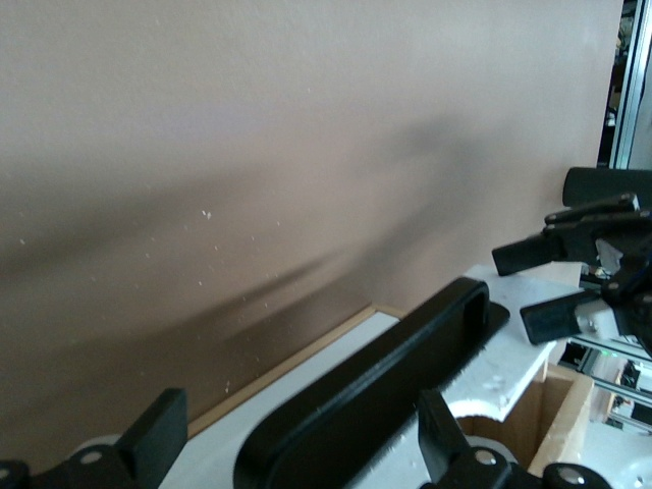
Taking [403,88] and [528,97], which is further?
[528,97]

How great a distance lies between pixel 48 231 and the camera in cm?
20.0

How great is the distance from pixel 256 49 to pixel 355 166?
136 mm

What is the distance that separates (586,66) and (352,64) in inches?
30.83

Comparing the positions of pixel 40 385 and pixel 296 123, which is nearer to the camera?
pixel 40 385

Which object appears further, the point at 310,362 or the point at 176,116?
the point at 310,362

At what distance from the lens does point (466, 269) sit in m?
0.60

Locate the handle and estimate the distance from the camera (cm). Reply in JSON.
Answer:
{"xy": [377, 392], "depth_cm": 20.5}

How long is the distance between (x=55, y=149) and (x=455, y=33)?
42.2cm

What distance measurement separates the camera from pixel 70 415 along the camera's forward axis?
227mm

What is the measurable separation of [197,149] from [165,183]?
3.0 cm

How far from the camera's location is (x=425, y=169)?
1.494 feet

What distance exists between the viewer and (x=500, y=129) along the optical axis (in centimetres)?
58.7

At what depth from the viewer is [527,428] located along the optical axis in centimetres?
33.0

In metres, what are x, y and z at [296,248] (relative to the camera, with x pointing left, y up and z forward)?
(0.027, 0.001, 0.333)

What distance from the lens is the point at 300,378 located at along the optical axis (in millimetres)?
336

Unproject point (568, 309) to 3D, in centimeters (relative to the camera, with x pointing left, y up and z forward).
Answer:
(-16.0, -4.0, 26.1)

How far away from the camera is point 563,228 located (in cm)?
32.8
